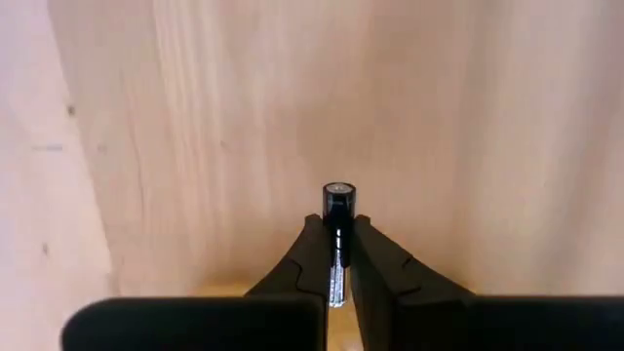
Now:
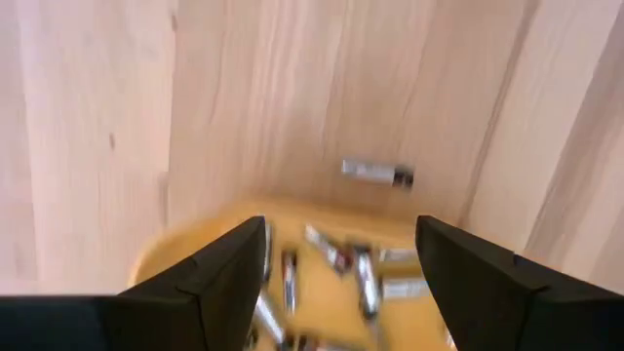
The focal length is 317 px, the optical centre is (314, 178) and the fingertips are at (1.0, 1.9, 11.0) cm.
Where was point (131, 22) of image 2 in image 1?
[23, 120]
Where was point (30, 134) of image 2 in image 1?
out of view
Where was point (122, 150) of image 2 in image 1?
[57, 257]
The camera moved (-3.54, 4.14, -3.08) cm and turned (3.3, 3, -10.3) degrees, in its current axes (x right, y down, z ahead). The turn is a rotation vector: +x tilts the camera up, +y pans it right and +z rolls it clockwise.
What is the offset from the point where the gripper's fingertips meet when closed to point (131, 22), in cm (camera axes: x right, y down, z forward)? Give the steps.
Same point in image 1: (23, 120)
Lens distortion: small
With the camera's turn undone = (23, 120) rotated by (-3.3, -3, 10.3) degrees = (10, 82)
Parallax in x = 10 - 131 = -121 px
Pixels from centre = 10 - 314 = -304 px
Depth = (focal length * move right - pixels from centre * move ahead) / parallax = (317 * (-3.54) - (-304) * (-3.08)) / (-121) = (-1122.18 - 936.32) / (-121) = -2058.5 / (-121) = 17.0 cm
Right of the camera: about -10.0 cm
Down from the camera: about -8.5 cm
From the fingertips = (right, down, depth) - fingertips = (-10.0, -8.5, 17.0) - (1.0, 1.9, 11.0) = (-11.0, -10.4, 6.0) cm
Between the fingers? no
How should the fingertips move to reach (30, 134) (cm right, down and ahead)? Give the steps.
Same point in image 1: out of view, so can't triangulate
Estimated depth: about 18.8 cm
Right of the camera: about -17.1 cm
Down from the camera: about -2.7 cm
From the fingertips = (right, down, depth) - fingertips = (-17.1, -2.7, 18.8) - (1.0, 1.9, 11.0) = (-18.1, -4.6, 7.8) cm
Between the fingers? no
